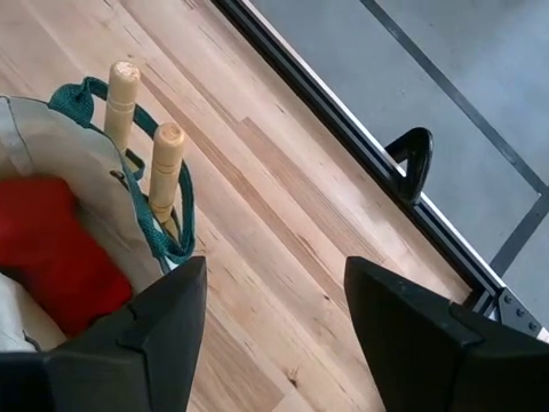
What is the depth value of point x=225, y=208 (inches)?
I'd estimate 15.2 in.
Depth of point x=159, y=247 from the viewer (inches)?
Looks like 8.2 in.
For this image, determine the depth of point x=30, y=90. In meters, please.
About 0.354 m.
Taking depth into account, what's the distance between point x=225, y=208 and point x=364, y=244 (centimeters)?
About 16.3 cm.
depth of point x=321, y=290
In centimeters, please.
Depth: 39.7 cm.
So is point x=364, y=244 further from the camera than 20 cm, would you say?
Yes.
